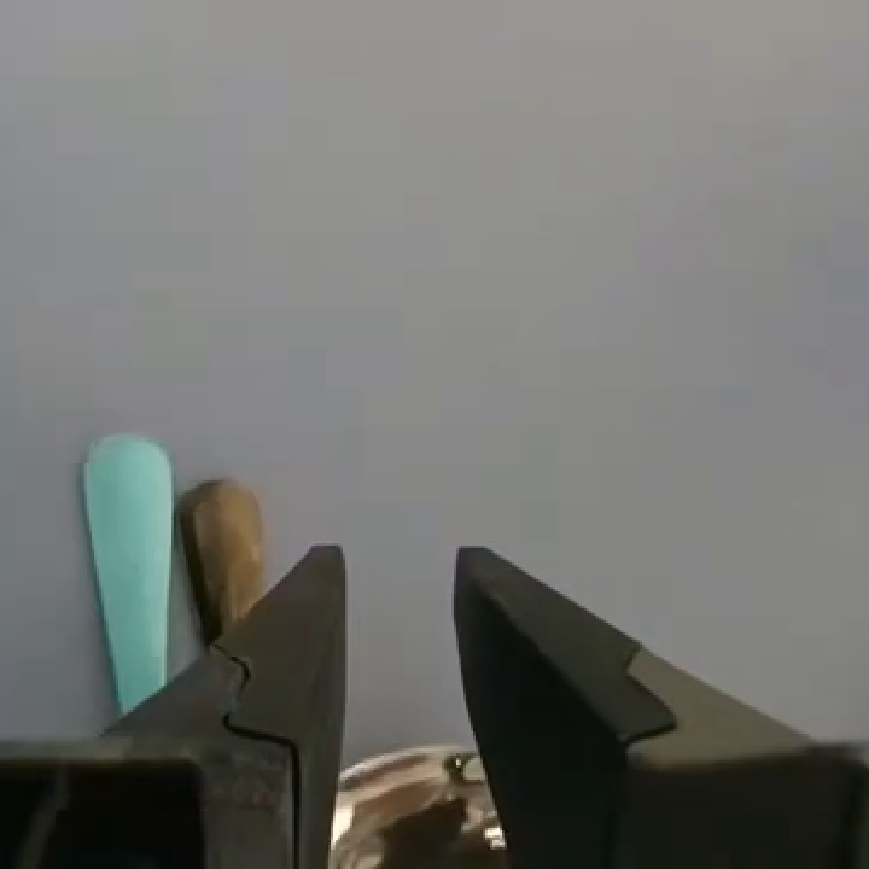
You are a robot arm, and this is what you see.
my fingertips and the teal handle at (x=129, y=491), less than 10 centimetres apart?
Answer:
yep
